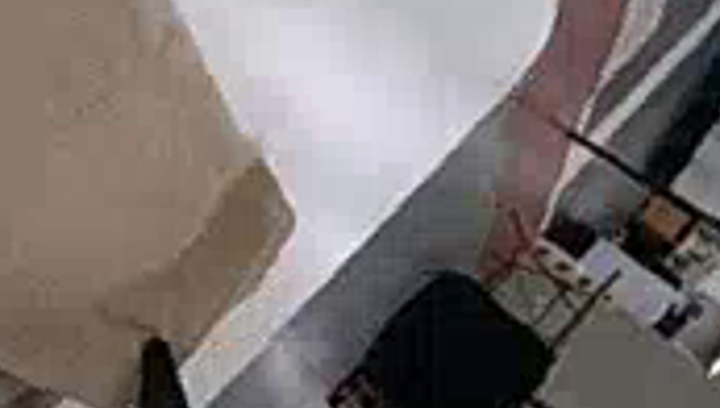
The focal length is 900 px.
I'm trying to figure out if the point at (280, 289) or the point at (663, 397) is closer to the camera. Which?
The point at (280, 289), I think.

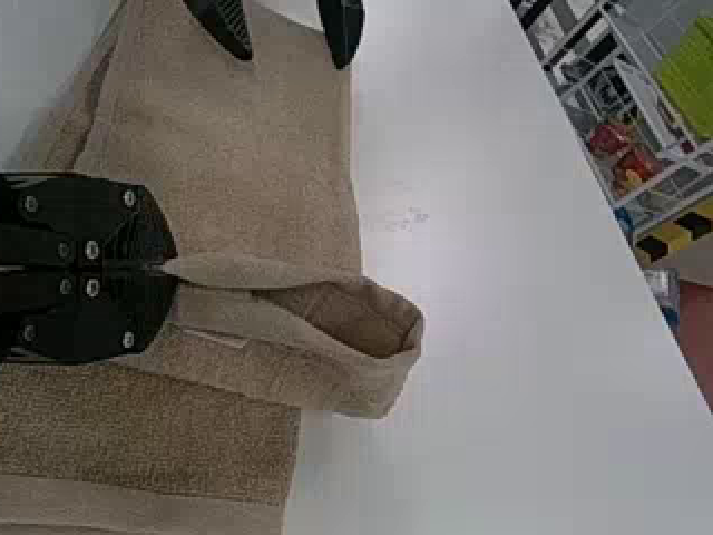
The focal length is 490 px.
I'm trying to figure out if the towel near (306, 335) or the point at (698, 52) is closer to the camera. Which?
The towel near (306, 335), I think.

